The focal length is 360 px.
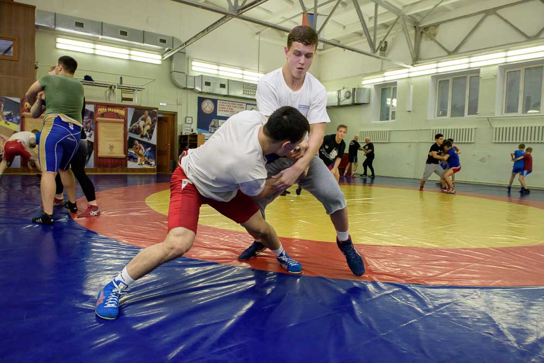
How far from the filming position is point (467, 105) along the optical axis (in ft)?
43.4

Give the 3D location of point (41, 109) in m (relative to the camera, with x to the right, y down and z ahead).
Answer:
(-2.41, -0.75, 3.78)

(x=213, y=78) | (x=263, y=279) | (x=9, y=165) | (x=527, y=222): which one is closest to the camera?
(x=263, y=279)

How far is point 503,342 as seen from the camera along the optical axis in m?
1.58

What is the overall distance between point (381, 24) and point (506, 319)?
1555 centimetres

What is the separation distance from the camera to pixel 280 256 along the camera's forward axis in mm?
2512

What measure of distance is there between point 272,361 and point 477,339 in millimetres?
933

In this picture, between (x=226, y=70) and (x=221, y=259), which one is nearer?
(x=221, y=259)

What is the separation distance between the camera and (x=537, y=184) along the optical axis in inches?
448

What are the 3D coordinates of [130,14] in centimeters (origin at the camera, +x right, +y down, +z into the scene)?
(-523, -616, 1334)

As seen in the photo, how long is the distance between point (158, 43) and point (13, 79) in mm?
4870

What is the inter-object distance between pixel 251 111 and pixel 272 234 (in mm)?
860

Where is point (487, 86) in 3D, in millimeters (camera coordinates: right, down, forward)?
(7295, -3210, 12258)

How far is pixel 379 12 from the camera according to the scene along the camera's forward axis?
46.1ft

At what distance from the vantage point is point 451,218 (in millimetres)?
4777

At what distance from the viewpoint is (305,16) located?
30.9 feet

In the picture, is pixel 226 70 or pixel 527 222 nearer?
pixel 527 222

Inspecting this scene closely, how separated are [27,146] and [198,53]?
940 centimetres

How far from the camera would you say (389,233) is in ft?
12.4

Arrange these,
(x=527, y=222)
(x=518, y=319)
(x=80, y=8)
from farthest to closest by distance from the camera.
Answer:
1. (x=80, y=8)
2. (x=527, y=222)
3. (x=518, y=319)

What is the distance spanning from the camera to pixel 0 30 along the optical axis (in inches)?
417

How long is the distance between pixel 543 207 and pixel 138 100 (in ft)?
42.6

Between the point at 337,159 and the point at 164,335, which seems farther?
the point at 337,159
